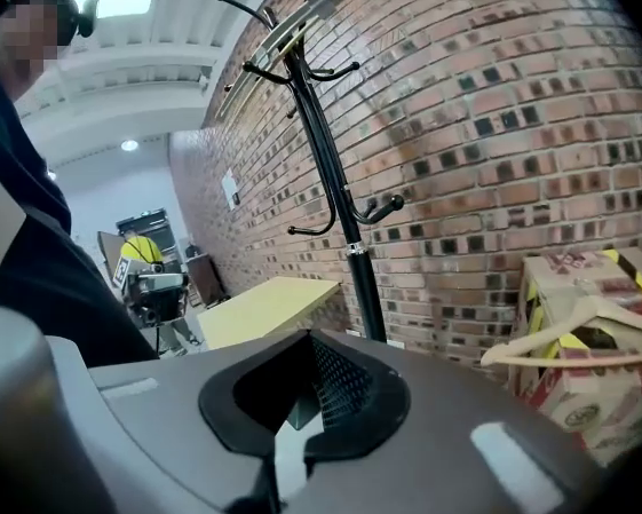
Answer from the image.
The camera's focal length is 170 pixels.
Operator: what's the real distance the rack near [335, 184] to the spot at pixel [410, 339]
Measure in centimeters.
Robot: 70.7 cm
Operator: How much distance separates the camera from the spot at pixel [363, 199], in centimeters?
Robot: 59.8 cm
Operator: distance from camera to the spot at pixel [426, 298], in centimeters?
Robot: 56.8 cm
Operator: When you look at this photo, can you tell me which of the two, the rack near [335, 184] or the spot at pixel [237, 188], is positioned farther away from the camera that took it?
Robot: the spot at pixel [237, 188]
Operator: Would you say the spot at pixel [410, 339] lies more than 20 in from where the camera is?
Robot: yes
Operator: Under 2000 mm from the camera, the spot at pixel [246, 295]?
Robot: yes
